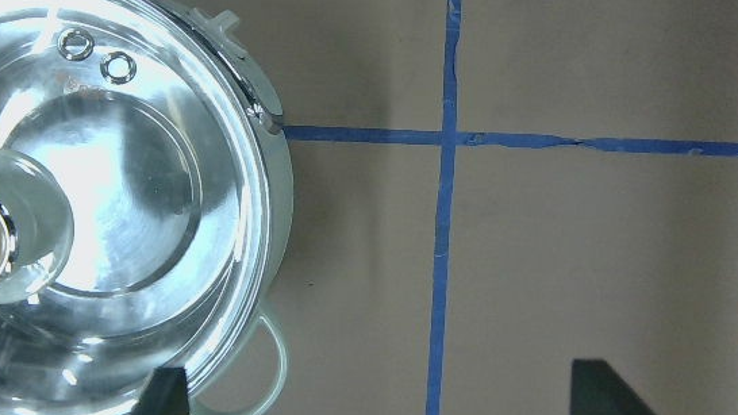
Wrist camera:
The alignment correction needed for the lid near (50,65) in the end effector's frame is 18cm to the left and 9cm up.
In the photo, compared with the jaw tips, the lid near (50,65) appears higher.
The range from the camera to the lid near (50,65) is 37cm.
